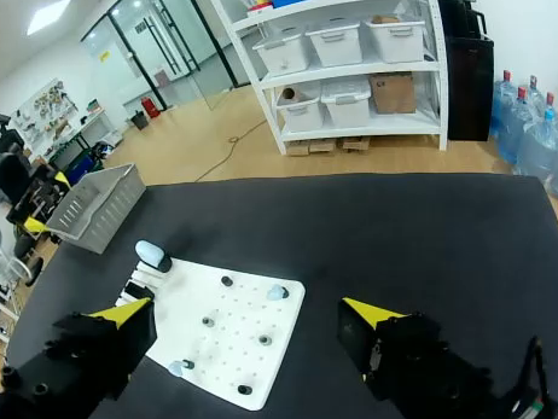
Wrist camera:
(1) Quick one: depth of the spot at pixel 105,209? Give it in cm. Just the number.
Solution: 48.0
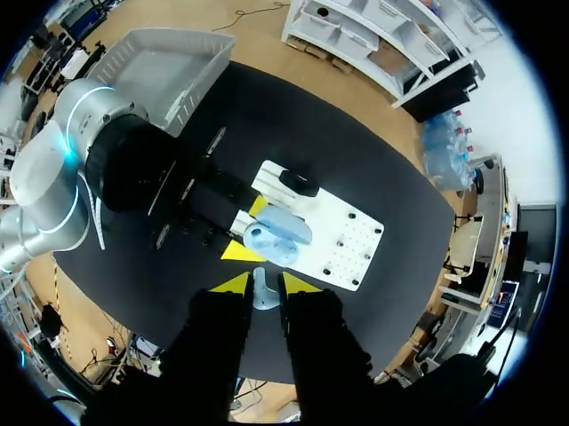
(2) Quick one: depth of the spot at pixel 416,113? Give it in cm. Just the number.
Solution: 122.6
